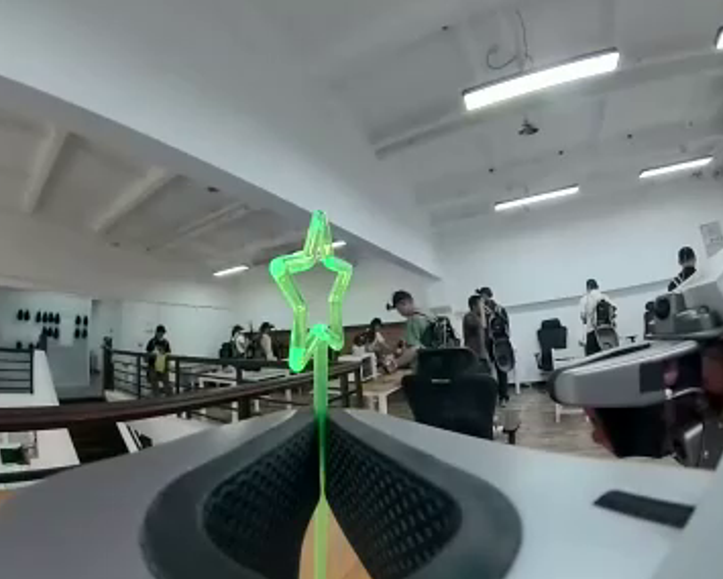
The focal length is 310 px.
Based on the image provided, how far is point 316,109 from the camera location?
2.401 m

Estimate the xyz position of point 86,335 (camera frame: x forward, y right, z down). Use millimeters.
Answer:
(5033, -5756, 1122)

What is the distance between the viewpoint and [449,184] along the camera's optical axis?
174.78 inches

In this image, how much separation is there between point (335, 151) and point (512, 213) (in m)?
3.660

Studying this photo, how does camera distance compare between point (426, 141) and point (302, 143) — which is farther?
point (426, 141)

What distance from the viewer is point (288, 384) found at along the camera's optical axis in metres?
1.743

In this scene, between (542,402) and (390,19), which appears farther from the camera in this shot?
(542,402)

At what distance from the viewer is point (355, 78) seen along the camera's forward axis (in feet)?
8.088

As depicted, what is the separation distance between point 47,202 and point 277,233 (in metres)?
4.238

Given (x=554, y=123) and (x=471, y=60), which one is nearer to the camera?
(x=471, y=60)

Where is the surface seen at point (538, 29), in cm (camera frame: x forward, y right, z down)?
(195.0, 160.3, -216.7)

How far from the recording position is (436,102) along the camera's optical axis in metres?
2.866

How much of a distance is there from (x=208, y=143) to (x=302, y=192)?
79.3 centimetres

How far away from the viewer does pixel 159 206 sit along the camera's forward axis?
428.8 centimetres

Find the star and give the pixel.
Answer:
[314,288]

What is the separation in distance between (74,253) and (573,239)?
29.259ft

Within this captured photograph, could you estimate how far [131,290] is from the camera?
17.518 feet

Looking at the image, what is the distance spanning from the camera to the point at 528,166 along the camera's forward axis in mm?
4034
